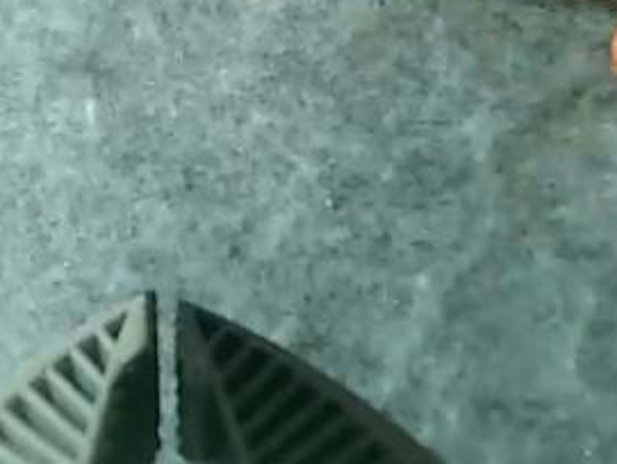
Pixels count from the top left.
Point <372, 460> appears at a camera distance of 9.4cm.
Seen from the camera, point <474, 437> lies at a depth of 15.0cm.
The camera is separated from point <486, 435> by 15.1cm.
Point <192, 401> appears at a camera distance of 11.4cm.
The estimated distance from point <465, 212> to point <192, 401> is 5.9cm.
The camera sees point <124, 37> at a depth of 15.9cm.
